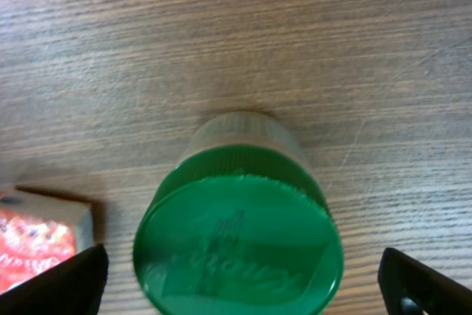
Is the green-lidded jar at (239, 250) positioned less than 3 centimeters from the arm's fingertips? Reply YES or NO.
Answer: YES
